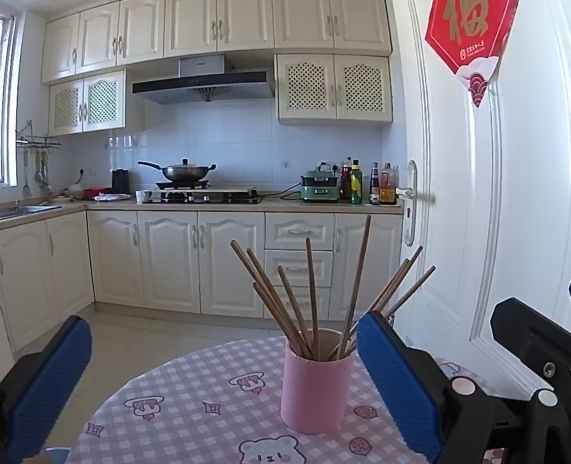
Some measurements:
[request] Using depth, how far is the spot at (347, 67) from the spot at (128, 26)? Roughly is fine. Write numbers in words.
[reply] One hundred fifty-three centimetres
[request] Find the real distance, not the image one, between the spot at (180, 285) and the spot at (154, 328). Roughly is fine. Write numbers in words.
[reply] Thirty-three centimetres
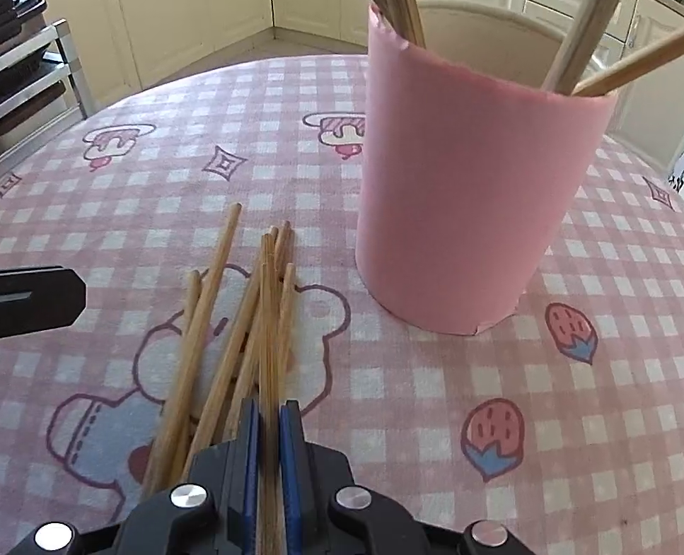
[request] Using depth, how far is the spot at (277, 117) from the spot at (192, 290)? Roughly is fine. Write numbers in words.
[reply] Fourteen centimetres
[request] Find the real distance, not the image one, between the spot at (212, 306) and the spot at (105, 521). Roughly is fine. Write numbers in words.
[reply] Nine centimetres
